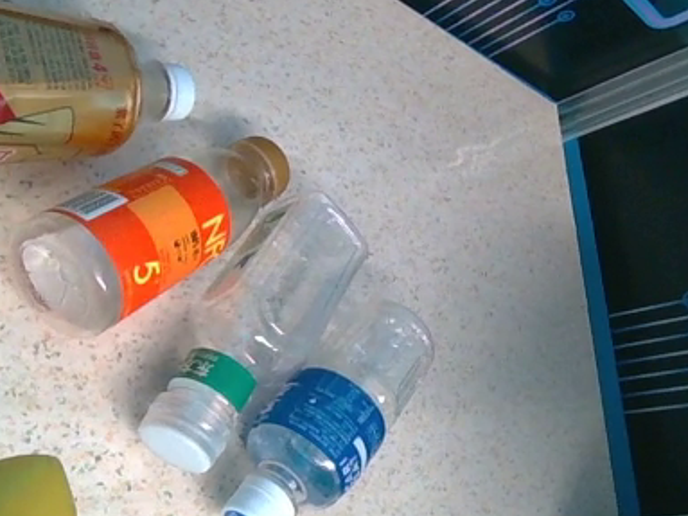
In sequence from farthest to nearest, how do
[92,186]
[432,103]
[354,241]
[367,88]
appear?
[432,103] > [367,88] > [354,241] > [92,186]

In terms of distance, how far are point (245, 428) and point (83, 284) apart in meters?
0.142

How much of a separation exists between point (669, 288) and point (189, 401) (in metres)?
0.600

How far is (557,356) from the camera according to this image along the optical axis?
0.671 metres

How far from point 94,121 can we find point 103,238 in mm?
58

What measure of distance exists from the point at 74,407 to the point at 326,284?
0.138m

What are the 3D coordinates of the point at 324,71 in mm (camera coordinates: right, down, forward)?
(-14, -141, 528)

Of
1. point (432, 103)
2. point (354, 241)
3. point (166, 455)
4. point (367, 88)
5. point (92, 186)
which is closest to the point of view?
point (166, 455)

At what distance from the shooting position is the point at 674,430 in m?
0.722

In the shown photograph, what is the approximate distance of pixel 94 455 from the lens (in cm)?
34.1

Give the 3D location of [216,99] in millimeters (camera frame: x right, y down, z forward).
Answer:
(-79, -100, 447)

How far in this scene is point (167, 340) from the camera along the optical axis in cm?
38.3

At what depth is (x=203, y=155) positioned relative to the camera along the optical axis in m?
0.391

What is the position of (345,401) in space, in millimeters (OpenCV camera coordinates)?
(2, 77, 379)

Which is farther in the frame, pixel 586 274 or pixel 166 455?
pixel 586 274

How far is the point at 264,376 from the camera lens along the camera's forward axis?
36.3 centimetres

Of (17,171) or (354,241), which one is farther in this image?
(354,241)

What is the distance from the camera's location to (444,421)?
1.726ft

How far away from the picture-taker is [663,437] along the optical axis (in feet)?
2.392

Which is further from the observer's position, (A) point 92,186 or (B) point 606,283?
(B) point 606,283

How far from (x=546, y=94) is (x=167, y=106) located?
577mm

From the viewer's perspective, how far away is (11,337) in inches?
12.93

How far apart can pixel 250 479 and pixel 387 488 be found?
14.0 centimetres
